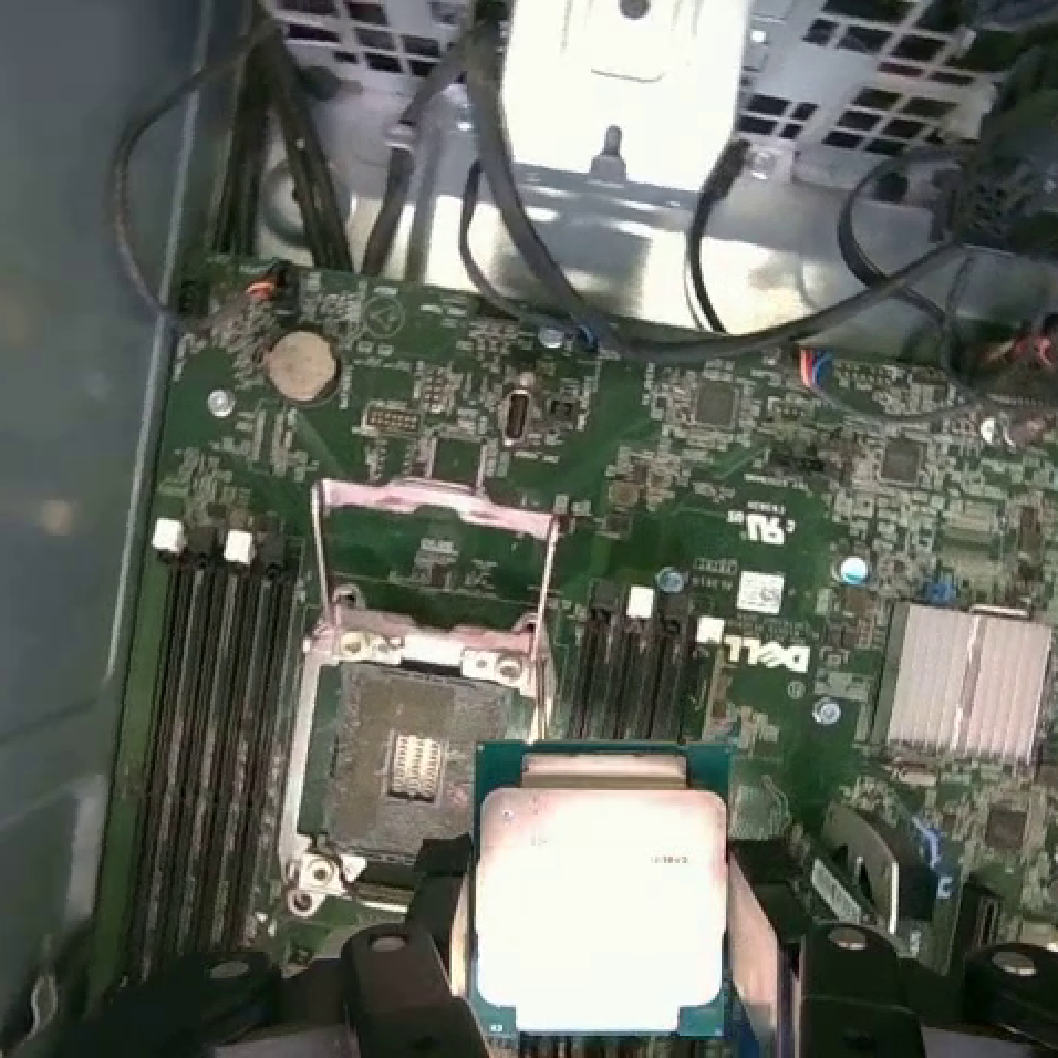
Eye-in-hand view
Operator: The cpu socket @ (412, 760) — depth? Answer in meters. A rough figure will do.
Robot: About 0.27 meters.
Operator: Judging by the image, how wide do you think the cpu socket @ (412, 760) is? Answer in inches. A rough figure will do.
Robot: About 3 inches.
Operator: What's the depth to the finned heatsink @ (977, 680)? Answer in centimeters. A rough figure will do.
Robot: About 26 centimeters.
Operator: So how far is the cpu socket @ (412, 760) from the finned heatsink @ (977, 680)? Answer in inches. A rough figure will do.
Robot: About 7 inches.
